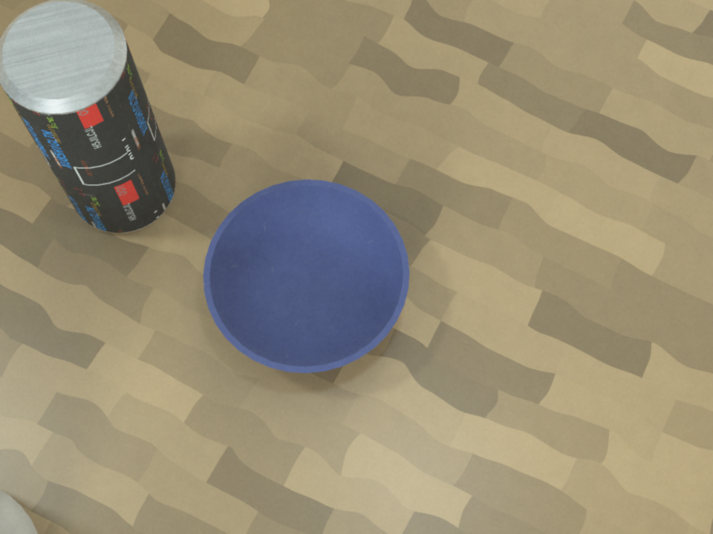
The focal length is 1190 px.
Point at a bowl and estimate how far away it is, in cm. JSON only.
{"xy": [306, 276], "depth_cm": 57.7}
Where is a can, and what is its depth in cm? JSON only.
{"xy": [88, 113], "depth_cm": 47.4}
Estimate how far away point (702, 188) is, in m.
0.595
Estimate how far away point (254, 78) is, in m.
0.621
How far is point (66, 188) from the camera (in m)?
0.549
